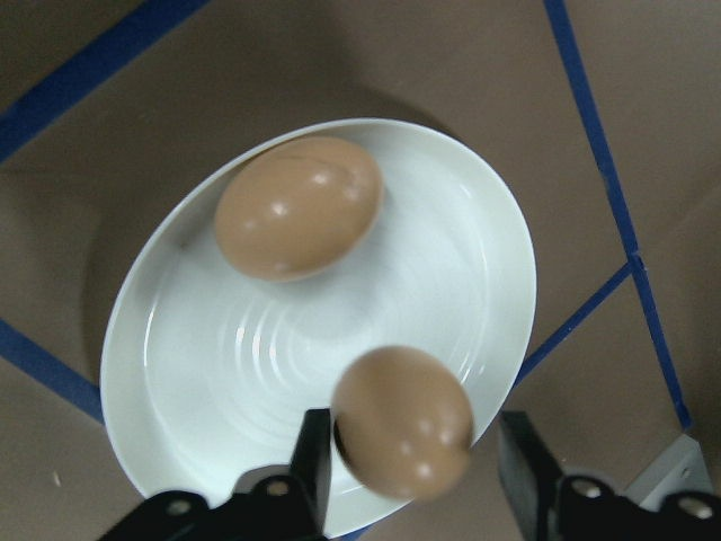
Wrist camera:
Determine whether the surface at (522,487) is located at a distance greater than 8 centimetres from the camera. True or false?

true

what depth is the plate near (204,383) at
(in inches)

approx. 8.0 inches

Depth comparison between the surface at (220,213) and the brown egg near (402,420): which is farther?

the surface at (220,213)

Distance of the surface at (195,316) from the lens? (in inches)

approx. 7.5 inches

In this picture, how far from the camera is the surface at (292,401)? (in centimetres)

approx. 22.6 centimetres

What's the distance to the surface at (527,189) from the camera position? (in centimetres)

approx. 24.8 centimetres

